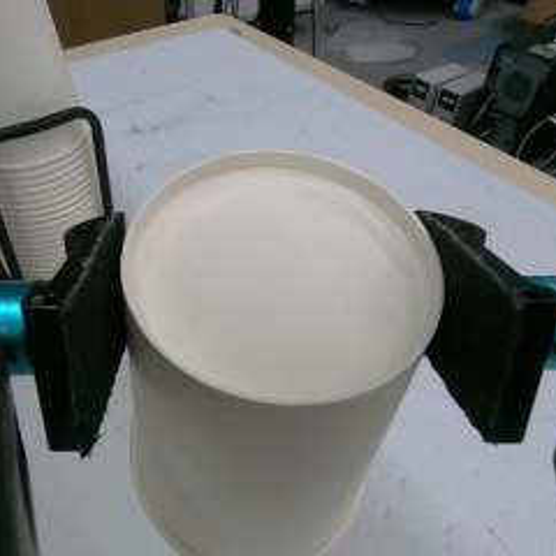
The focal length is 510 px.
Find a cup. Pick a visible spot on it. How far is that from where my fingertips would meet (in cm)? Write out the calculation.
Where the fingertips would meet: at (268, 306), depth ≈ 11.2 cm
Cup: at (276, 348), depth ≈ 8.7 cm
Forward = object depth - fingertip depth = 8.7 - 11.2 = -2.5 cm
Right of the fingertips ≈ -0.1 cm
Down from the fingertips ≈ 0.6 cm
Total distance = sqrt(forward^2 + right^2 + down^2) = sqrt((-2.5)^2 + (-0.1)^2 + 0.6^2) = 2.6 cm
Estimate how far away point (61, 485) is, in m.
0.251
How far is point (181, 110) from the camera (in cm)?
51.9
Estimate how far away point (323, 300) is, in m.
0.092
